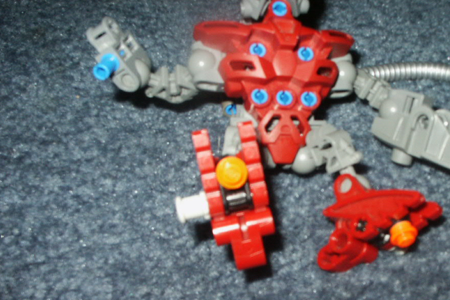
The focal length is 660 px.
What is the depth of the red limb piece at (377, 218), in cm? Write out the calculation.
Edge pixels: (322, 212), (442, 211)
True span: about 3.6 cm
Span in pixels = sqrt((442 - 322)^2 + (212 - 211)^2) = 120 px
Distance from the camera = focal length * true span / span in pixels = 660 * 3.6 / 120 = 19.8 cm
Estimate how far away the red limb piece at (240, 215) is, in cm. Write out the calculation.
Edge pixels: (208, 132), (236, 266)
True span: about 3.9 cm
Span in pixels = sqrt((236 - 208)^2 + (266 - 132)^2) = 137 px
Distance from the camera = focal length * true span / span in pixels = 660 * 3.9 / 137 = 18.8 cm
